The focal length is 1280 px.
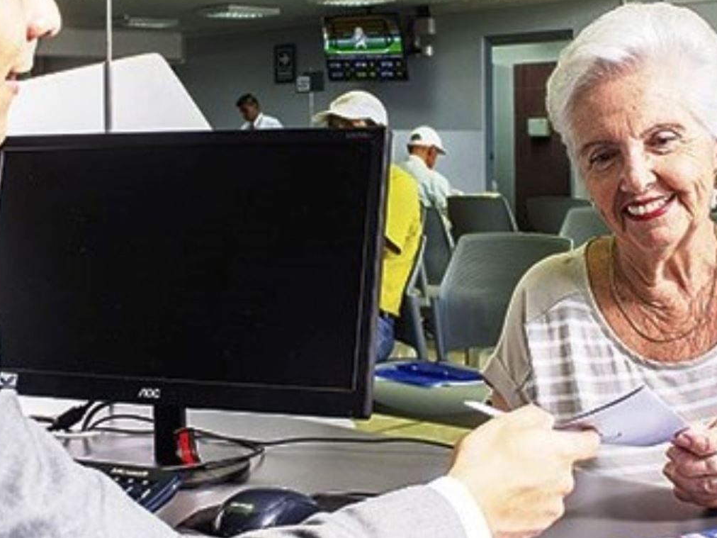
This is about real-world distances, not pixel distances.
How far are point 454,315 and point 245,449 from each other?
212cm

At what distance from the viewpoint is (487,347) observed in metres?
3.69

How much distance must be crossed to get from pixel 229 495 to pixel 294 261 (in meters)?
0.25

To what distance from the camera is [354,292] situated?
1257 millimetres

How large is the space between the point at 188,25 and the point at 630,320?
1176cm

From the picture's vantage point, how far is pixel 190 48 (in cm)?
1411

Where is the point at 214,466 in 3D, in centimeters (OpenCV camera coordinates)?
(-16, 22, 145)

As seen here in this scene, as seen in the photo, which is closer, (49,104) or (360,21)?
(49,104)

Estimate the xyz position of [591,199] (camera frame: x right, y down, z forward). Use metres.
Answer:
(0.31, -0.09, 1.73)

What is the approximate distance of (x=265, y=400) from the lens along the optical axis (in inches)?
50.3

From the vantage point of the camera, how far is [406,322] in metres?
5.21

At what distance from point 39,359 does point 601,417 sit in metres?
0.62

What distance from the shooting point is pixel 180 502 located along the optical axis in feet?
4.43

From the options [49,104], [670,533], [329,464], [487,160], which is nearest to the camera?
[670,533]

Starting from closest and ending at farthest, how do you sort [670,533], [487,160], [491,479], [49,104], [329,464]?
[491,479], [670,533], [329,464], [49,104], [487,160]

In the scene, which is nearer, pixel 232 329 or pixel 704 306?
pixel 232 329

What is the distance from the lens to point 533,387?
5.70ft

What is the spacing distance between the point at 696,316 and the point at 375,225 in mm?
609

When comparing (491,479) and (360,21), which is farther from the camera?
(360,21)

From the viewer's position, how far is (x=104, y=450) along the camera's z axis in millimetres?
1614

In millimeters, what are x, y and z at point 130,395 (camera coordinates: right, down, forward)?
(-243, 135, 1361)

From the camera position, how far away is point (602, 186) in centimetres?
166

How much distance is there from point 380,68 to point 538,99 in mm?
1576
